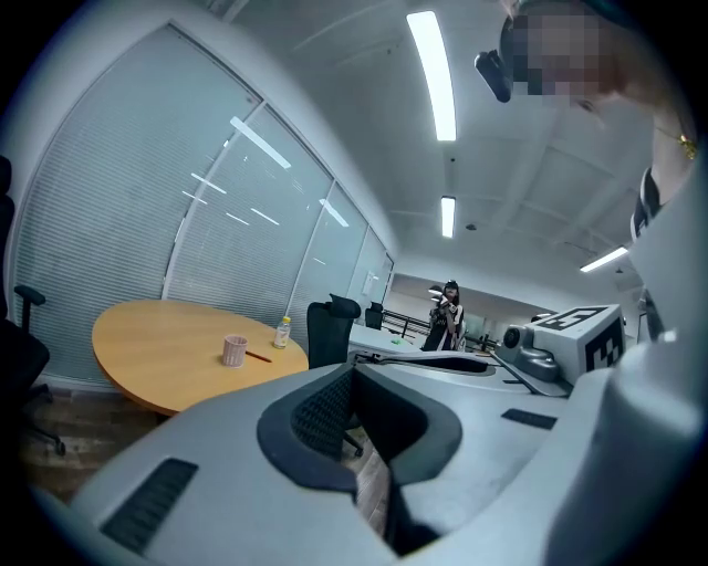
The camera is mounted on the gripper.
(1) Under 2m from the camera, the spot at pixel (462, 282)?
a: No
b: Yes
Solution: a: No
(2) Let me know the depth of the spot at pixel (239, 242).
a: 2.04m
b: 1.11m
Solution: b: 1.11m
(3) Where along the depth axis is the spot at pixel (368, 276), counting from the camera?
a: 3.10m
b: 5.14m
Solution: a: 3.10m
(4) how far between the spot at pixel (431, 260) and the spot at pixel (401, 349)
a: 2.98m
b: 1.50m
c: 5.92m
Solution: a: 2.98m
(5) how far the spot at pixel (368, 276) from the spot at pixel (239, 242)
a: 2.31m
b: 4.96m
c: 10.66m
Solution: a: 2.31m
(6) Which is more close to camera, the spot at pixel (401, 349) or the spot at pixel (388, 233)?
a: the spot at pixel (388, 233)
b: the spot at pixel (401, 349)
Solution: b: the spot at pixel (401, 349)
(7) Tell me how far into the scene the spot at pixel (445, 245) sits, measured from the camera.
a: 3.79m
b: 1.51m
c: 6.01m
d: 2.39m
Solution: a: 3.79m
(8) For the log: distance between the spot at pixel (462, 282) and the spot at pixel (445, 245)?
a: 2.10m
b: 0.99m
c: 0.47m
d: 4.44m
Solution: b: 0.99m
